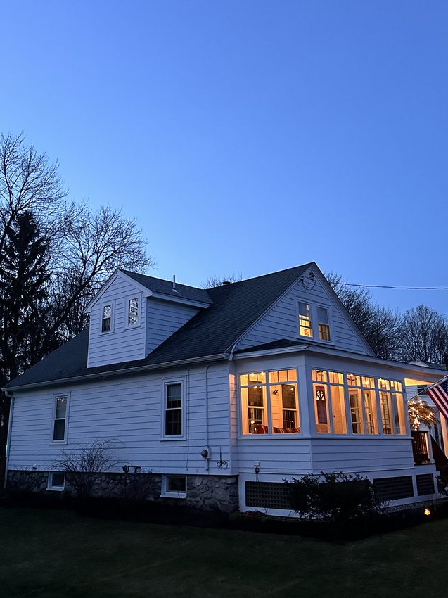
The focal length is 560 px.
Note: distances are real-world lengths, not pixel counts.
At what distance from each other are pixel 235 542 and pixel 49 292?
26187 millimetres

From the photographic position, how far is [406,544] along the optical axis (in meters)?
10.9

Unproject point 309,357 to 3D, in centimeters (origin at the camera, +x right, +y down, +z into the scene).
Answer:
(202, 136, 1351)

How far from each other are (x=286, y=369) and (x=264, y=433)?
1.82 meters

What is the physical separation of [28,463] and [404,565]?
15.2 metres

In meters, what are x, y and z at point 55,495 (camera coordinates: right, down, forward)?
(-5.61, 6.51, 18.98)

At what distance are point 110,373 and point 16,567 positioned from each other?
756 centimetres

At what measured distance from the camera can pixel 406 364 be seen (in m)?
16.3

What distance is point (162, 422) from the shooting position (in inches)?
626

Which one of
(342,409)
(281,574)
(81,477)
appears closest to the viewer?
(281,574)

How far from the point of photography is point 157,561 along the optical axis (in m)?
10.3

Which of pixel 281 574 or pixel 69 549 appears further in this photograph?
pixel 69 549

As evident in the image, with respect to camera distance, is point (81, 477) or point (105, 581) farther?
point (81, 477)

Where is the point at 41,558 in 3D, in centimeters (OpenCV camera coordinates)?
(-349, 493, 1097)

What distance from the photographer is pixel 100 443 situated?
1781cm

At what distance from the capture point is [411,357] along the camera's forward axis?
180 ft

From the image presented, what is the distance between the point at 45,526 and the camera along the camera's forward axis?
47.4ft

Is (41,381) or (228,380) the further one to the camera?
(41,381)

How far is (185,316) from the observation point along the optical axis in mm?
18795

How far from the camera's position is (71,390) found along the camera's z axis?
19.5 m

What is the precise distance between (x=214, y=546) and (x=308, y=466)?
289 cm

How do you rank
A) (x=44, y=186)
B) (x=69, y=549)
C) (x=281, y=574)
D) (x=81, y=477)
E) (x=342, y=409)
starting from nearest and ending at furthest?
(x=281, y=574)
(x=69, y=549)
(x=342, y=409)
(x=81, y=477)
(x=44, y=186)

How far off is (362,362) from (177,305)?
6431 mm
